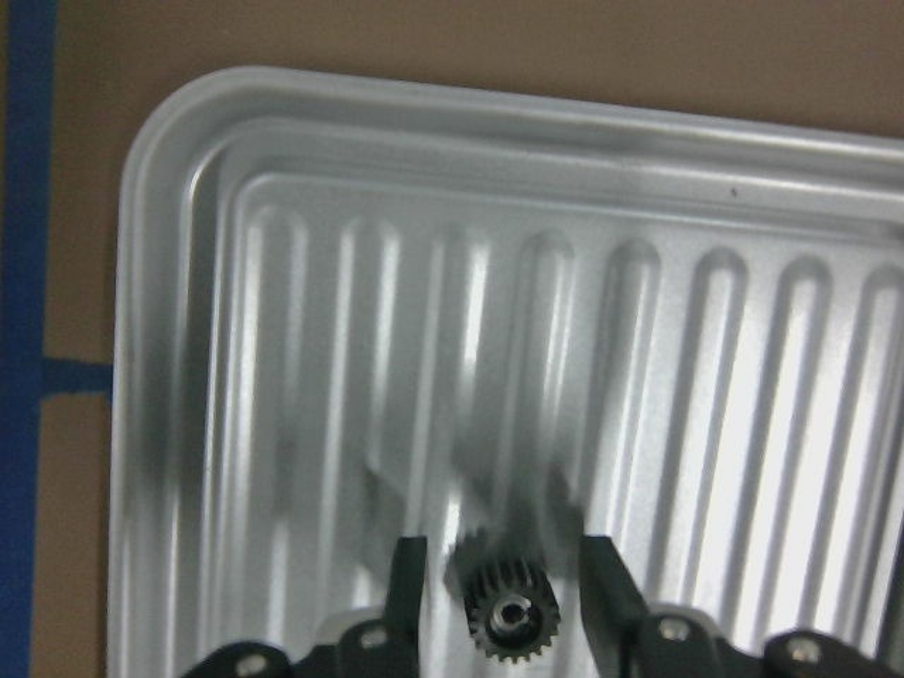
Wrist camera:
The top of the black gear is sixteen millimetres above the table.
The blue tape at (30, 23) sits one hundred thirty-nine millimetres from the camera.
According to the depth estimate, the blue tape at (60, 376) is one hundred fifty millimetres from the camera.
